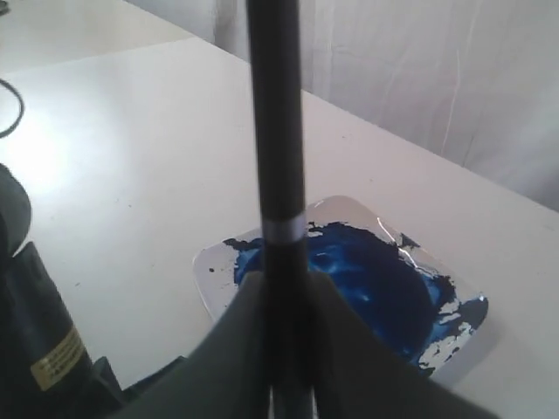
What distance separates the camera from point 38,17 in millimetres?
1331

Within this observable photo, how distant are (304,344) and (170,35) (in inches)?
50.05

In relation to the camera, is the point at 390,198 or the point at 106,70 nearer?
the point at 390,198

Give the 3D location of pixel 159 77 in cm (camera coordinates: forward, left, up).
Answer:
(96.4, 26.6, 25.1)

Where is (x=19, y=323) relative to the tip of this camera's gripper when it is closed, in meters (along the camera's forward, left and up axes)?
(0.097, 0.131, -0.033)

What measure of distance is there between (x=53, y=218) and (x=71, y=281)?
0.401 feet

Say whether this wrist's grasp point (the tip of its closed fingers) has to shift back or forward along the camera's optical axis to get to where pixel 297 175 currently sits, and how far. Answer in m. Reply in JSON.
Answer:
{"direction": "back", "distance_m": 0.036}

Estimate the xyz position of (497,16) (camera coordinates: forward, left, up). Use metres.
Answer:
(0.619, -0.311, 0.247)

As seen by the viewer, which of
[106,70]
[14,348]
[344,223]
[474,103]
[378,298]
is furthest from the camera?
[106,70]

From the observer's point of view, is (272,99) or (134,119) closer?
(272,99)

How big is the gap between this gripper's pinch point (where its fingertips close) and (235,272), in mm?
365

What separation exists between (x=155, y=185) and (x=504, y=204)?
0.496 m

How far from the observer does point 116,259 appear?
49.3cm

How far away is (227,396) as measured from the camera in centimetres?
6.6

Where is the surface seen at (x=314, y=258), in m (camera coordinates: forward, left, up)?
(0.500, -0.041, -0.080)

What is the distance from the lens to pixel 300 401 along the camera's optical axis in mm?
100

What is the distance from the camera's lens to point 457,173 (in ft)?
2.226

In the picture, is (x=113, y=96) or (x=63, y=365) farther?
(x=113, y=96)

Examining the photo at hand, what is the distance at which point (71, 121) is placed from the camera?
0.769m

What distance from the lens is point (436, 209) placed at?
59.5 centimetres

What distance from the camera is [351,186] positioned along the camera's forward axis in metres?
0.636

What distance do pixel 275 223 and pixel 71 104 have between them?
85.6 centimetres

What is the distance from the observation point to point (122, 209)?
56.8 cm

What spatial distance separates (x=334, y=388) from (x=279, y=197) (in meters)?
0.035

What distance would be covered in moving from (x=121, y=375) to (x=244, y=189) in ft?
0.989

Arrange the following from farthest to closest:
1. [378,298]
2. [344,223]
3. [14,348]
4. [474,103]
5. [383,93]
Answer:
1. [383,93]
2. [474,103]
3. [344,223]
4. [378,298]
5. [14,348]

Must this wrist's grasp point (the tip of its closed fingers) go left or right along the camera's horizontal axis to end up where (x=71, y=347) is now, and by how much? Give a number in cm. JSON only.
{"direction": "left", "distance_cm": 11.6}
